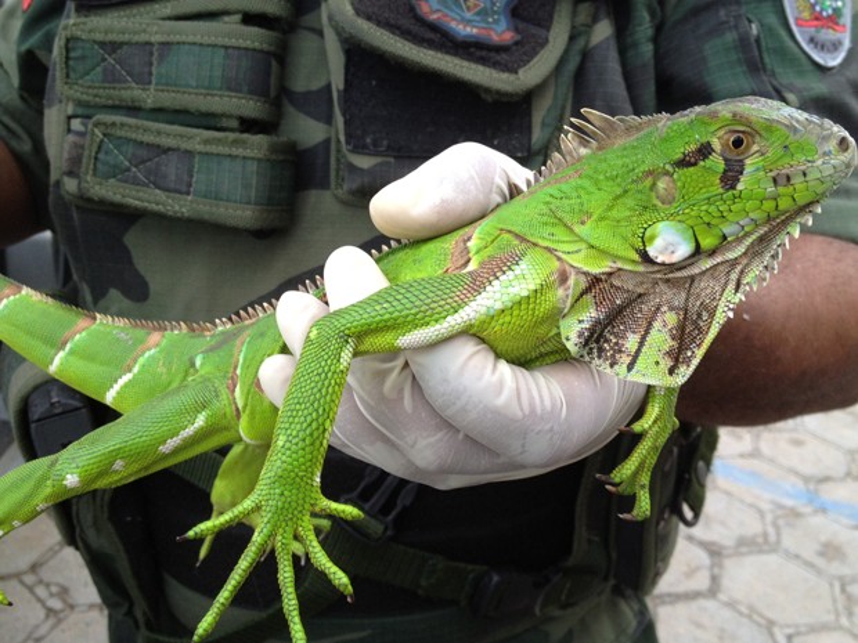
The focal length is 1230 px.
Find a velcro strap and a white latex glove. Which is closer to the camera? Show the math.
Velcro strap: pixel (173, 65), depth ≈ 43.5 cm
White latex glove: pixel (455, 374), depth ≈ 36.2 cm
Compare the depths: 36.2 < 43.5
Closer to the camera: white latex glove
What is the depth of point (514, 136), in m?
0.440
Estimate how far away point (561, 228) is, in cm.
37.8
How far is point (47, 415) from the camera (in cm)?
45.7
